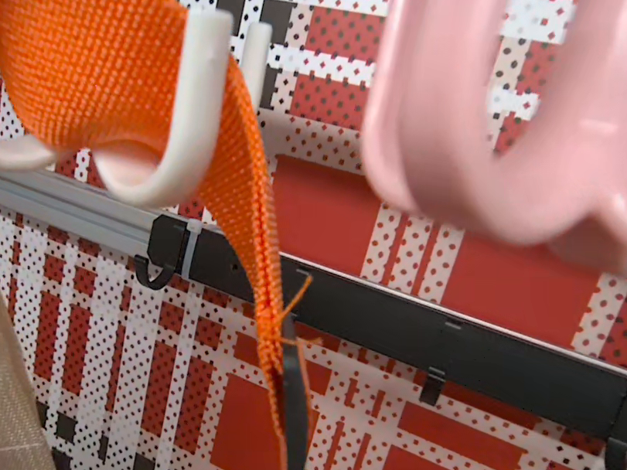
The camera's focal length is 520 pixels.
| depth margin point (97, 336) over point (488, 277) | 8 centimeters. |
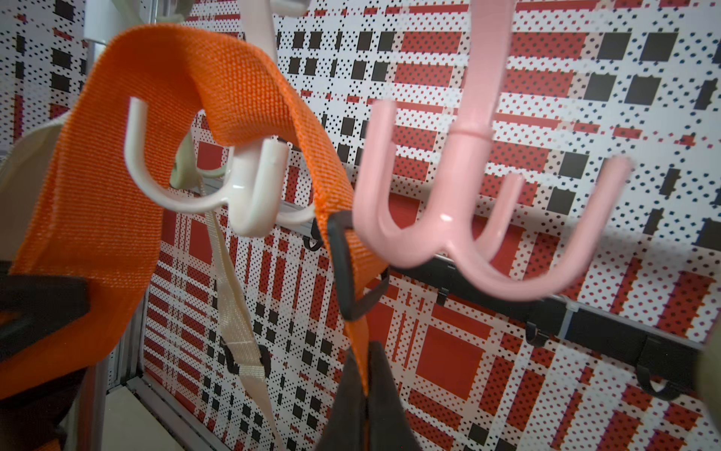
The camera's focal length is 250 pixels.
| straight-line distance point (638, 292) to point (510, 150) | 17 centimeters. |
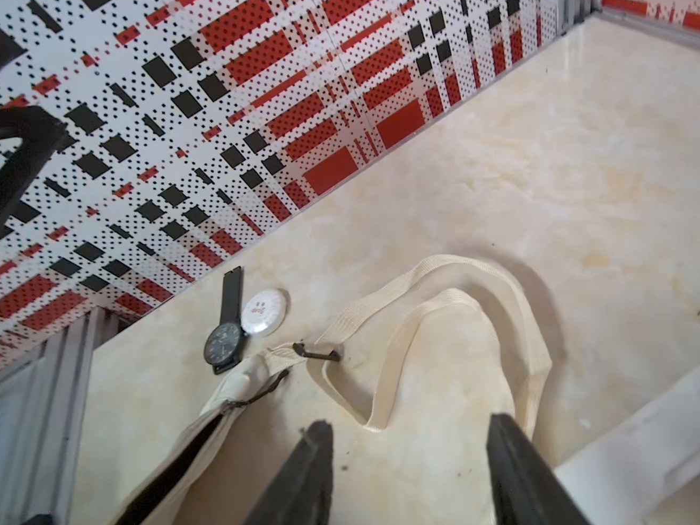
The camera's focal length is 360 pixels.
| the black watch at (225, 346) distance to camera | 36 centimeters. |
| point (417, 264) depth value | 32 centimeters. |
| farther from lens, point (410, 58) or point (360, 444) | Point (410, 58). |
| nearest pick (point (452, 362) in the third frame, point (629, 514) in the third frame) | Point (629, 514) in the third frame. |
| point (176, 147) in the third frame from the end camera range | 9 centimeters. |
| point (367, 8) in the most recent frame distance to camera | 38 centimeters. |
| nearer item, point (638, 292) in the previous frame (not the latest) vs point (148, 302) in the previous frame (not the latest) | Point (638, 292) in the previous frame (not the latest). |
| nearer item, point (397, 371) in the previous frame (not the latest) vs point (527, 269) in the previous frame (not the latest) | Point (527, 269) in the previous frame (not the latest). |
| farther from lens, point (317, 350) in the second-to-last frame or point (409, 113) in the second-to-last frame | Point (317, 350) in the second-to-last frame. |
